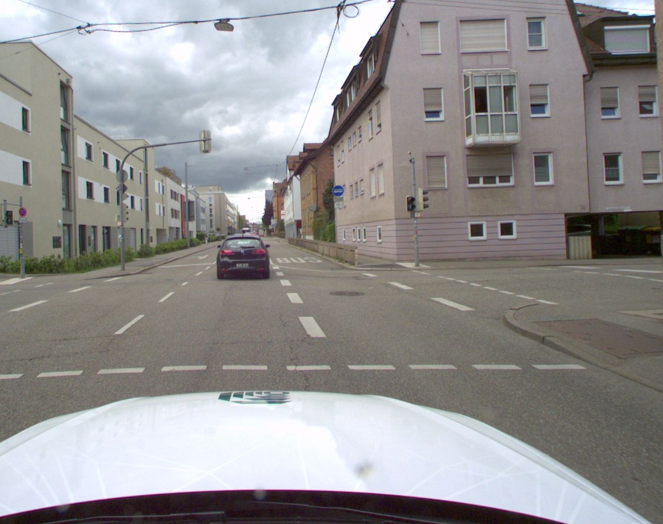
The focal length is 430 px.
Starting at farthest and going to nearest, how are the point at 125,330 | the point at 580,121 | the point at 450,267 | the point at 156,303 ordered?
the point at 580,121 > the point at 450,267 > the point at 156,303 > the point at 125,330

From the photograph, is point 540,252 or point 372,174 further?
point 372,174

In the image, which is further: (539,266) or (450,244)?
(450,244)

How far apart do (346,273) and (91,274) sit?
1022 centimetres

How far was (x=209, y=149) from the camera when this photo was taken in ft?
61.1

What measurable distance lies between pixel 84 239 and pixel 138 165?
54.1 ft

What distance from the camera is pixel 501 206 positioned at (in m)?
19.6

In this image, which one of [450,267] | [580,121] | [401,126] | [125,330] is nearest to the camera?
[125,330]

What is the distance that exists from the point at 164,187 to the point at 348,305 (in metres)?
52.8

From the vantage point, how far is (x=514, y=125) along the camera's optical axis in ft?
62.0

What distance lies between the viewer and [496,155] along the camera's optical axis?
768 inches

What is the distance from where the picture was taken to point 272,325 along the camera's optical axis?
7138 millimetres

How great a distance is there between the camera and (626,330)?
6822 mm

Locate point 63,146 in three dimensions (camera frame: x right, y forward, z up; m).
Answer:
(-17.68, 25.51, 7.48)

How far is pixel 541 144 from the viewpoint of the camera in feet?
64.9

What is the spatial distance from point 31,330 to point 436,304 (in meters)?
7.58

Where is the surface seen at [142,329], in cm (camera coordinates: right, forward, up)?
(-309, 672, -110)

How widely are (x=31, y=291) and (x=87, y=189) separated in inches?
764

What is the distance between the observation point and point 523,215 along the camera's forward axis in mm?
19845

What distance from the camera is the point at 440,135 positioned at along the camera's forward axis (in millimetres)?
19050

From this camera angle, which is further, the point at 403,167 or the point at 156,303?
the point at 403,167

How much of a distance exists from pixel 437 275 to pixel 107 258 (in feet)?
50.0

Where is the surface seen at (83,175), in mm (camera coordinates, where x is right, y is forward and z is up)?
(-17592, 27834, 5989)
